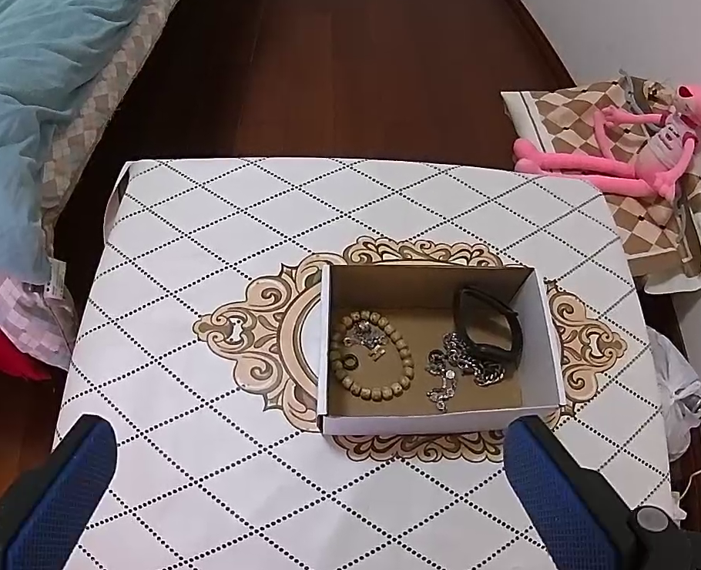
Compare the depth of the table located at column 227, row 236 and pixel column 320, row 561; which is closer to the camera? Pixel column 320, row 561
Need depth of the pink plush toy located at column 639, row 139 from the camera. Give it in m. 0.855m
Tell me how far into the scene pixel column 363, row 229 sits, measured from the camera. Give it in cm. 46.8cm
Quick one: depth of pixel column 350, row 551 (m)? 0.321m
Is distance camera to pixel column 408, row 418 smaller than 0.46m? Yes
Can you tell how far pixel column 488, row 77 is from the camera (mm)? 1340mm
